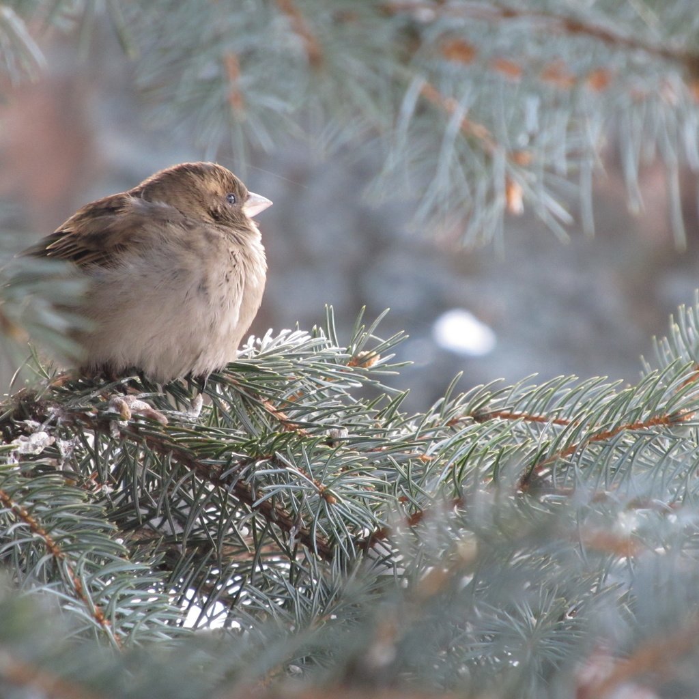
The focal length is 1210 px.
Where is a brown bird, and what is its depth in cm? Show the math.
Position in the image: (167, 272)
Edges: (108, 371), (226, 169)
Span in pixels = sqrt((226 - 108)**2 + (371 - 169)**2) = 234 px
Actual span ~ 8.2 cm
Distance = focal length * actual span / span in pixels = 1210 * 8.2 / 234 = 42.4 cm
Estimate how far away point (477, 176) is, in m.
0.467
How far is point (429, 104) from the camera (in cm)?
44.9
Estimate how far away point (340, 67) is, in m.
0.412
